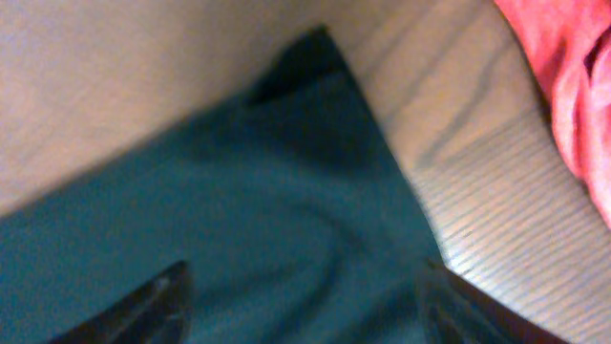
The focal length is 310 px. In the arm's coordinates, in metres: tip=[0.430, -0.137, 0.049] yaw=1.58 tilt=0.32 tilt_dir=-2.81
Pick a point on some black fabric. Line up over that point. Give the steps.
Black fabric: at (263, 195)
Spot straight below the gripper: (314, 230)
Error right in the image ≈ -0.024 m
Error up in the image ≈ 0.016 m
Image right, in the arm's axes = (cos(yaw), sin(yaw)) = (cos(1.58), sin(1.58)) = (-0.009, 1.000)
Image up, in the arm's axes = (-sin(yaw), cos(yaw)) = (-1.000, -0.009)
Move = error right · image right + error up · image up = -0.024 · (-0.009, 1.000) + 0.016 · (-1.000, -0.009) = (-0.016, -0.024) m
Target = tip + move = (0.430, -0.137) + (-0.016, -0.024) = (0.414, -0.161) m
Distance to move = √((-0.016)² + (-0.024)²) = 0.029 m
Lined up before moving (within 0.02 m)? 0.029 ≥ 0.02, so no
